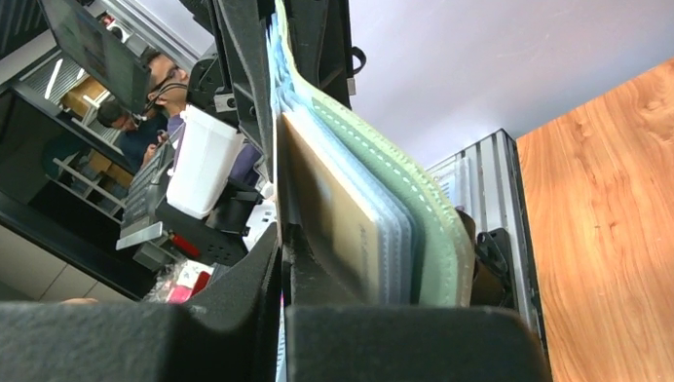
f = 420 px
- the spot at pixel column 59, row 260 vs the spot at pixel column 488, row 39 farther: the spot at pixel column 59, row 260
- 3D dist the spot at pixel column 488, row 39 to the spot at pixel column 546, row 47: 0.078 meters
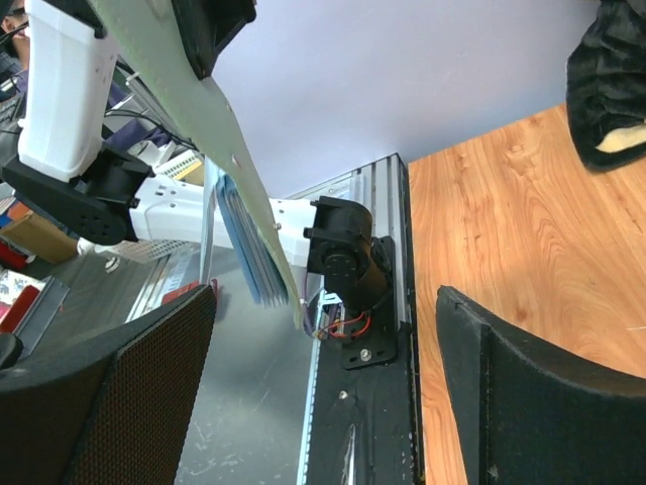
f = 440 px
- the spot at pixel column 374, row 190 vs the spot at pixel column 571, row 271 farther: the spot at pixel column 374, row 190
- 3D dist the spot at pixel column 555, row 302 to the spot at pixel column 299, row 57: 0.499 meters
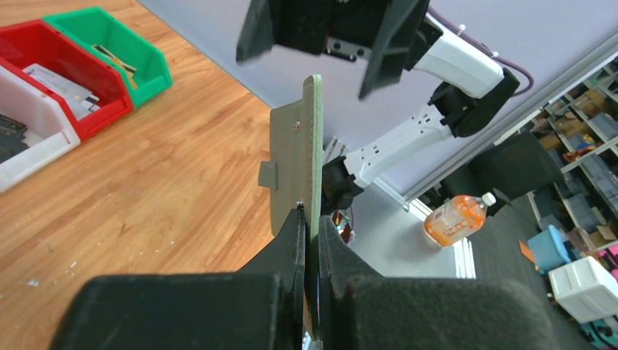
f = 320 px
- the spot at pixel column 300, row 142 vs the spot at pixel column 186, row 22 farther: the spot at pixel column 186, row 22
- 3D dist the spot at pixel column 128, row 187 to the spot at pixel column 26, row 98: 0.173 meters
